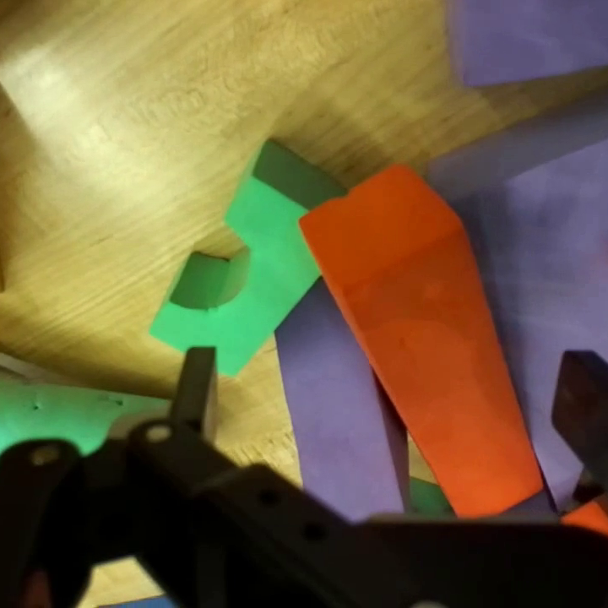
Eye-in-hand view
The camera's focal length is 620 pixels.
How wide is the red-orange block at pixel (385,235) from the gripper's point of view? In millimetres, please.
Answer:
36
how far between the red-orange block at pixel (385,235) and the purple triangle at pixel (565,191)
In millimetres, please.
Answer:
54
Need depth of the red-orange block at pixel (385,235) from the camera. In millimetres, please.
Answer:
160
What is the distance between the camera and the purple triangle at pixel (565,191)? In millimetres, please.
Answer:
170
